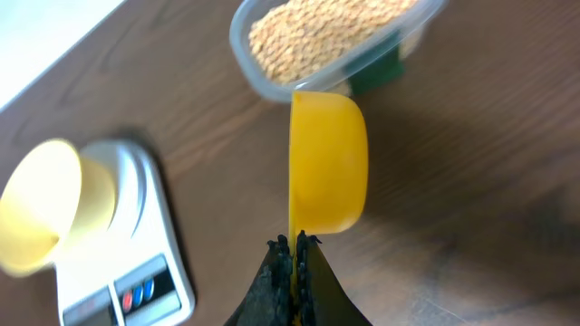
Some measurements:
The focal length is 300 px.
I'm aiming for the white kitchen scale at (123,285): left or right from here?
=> left
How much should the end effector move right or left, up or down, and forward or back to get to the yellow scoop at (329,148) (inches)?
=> 0.6 inches right, then 1.3 inches up, then 1.0 inches forward
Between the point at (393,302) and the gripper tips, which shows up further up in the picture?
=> the gripper tips
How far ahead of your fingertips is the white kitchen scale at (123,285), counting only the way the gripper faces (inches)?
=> 5.3 inches
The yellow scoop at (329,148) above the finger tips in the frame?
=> yes
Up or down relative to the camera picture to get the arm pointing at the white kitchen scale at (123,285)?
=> down
